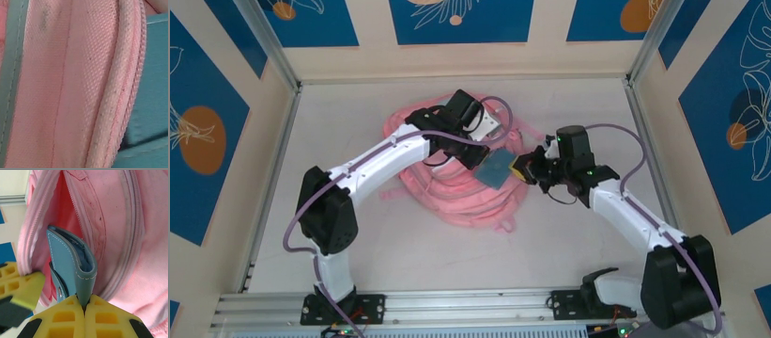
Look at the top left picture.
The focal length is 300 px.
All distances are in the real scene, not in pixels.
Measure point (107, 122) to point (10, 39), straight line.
70 millimeters.
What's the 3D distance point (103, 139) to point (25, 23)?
69 millimeters.
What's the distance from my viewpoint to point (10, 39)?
129 millimeters.
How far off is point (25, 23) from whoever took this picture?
125 millimeters.
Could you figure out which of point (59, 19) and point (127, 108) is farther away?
Point (59, 19).
